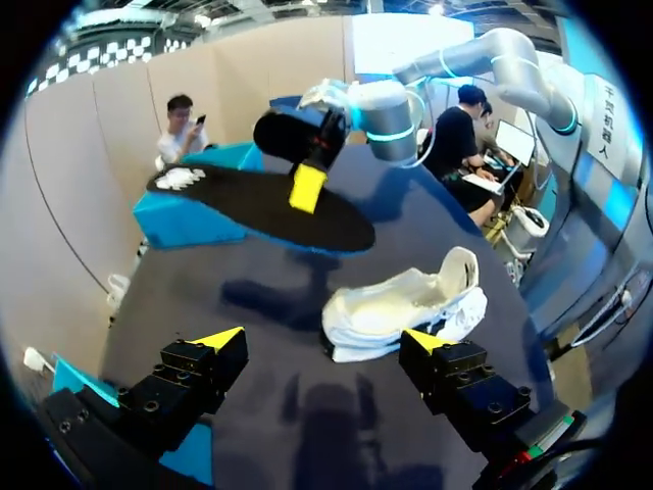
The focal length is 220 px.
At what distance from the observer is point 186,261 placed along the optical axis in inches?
17.59

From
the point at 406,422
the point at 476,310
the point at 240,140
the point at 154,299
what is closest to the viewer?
the point at 406,422

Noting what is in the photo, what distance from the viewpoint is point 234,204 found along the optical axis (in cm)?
16.0

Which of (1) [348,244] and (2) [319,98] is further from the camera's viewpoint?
(2) [319,98]

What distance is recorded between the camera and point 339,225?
19.3 centimetres

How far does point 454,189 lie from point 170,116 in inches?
77.85

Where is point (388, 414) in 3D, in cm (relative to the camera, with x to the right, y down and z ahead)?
(9.0, 23.5, 23.1)

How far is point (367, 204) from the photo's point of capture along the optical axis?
58.6cm

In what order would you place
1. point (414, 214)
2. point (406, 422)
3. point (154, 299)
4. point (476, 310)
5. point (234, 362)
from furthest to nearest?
1. point (414, 214)
2. point (154, 299)
3. point (476, 310)
4. point (406, 422)
5. point (234, 362)

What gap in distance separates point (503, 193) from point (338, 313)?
5.019 feet

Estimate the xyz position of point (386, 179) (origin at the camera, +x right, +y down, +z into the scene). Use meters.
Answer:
(0.214, -0.246, 0.701)

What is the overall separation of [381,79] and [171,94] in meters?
2.115

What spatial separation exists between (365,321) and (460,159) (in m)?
1.415

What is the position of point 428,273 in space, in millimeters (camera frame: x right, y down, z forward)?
(214, 48, 410)

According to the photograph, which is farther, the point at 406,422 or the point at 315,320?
the point at 315,320

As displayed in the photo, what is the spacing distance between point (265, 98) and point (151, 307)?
2.399 meters

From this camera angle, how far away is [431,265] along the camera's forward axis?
422 mm

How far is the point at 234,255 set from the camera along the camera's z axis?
1.506ft

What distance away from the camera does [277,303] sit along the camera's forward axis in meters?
0.373

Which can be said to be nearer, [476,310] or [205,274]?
[476,310]

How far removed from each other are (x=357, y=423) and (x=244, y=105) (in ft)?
9.090

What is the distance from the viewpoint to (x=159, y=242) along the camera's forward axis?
1.519 feet

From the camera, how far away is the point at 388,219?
1.755 feet
